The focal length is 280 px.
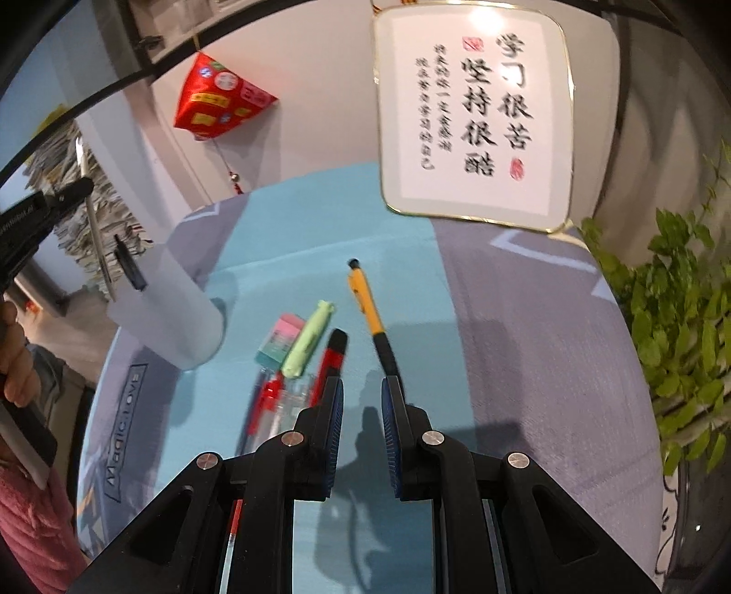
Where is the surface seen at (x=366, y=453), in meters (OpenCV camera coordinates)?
(0.002, 0.087, 0.159)

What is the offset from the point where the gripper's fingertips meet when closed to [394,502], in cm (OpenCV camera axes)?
(1.7, 7.5, 0.8)

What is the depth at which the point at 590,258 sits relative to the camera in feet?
0.65

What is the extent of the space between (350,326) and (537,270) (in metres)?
0.17

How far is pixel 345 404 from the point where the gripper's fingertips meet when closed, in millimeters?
59

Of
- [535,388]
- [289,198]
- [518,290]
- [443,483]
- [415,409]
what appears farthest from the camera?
[289,198]

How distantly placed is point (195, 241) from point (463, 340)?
388 mm

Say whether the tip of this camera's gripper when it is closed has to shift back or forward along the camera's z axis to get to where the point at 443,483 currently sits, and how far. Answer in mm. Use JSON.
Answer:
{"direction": "back", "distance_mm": 70}

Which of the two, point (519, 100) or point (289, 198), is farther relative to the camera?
point (289, 198)

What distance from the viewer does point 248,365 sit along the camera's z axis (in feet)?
0.70

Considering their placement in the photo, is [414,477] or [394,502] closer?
[414,477]

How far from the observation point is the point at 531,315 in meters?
0.19

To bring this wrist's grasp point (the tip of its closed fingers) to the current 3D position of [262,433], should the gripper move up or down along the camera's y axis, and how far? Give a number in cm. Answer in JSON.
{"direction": "down", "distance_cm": 4.9}

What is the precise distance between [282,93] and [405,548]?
2.227 feet

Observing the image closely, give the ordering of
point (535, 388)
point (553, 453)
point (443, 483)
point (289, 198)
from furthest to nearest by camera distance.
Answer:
point (289, 198) → point (535, 388) → point (553, 453) → point (443, 483)

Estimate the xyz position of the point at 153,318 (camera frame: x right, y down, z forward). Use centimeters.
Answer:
(-15.8, 0.5, 16.9)

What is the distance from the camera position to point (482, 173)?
22.4 centimetres

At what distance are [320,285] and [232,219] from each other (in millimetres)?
226

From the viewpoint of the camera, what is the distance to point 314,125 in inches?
19.39

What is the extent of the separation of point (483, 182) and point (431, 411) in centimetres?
20.7

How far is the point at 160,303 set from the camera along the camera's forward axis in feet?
0.55

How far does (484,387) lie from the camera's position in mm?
166

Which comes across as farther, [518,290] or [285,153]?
[285,153]

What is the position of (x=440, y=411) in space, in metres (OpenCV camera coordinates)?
(0.048, 0.062, 0.165)

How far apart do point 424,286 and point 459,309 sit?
0.04 metres

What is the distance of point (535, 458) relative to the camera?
130 mm

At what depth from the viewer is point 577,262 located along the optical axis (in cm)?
20.0
